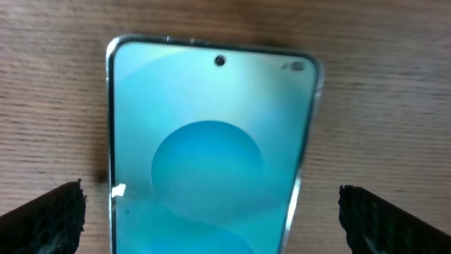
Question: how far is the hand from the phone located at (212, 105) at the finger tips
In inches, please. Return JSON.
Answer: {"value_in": 1.3}

